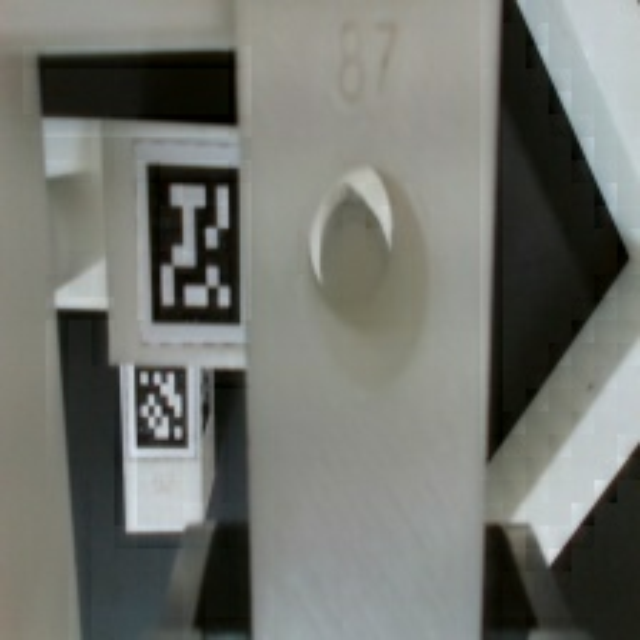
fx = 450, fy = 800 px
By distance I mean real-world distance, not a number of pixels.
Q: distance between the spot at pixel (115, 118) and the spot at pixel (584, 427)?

Estimated: 206 mm.

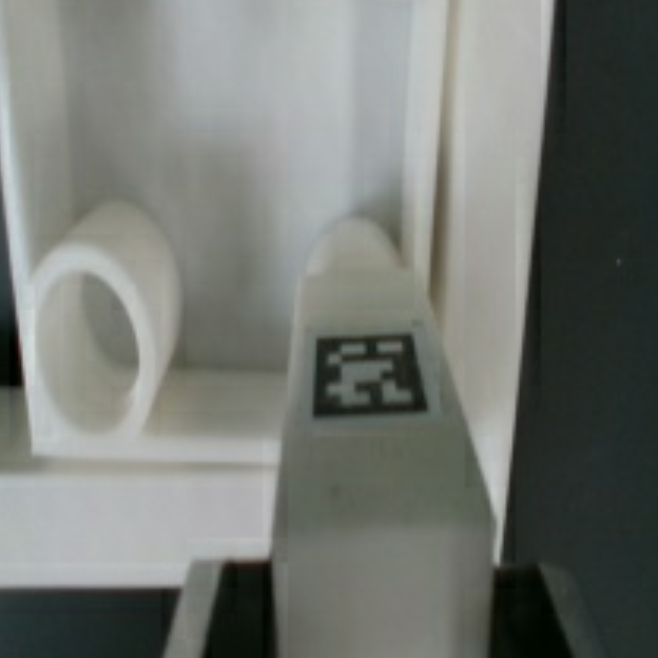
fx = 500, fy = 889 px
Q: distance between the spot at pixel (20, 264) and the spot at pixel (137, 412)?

Estimated: 35 mm.

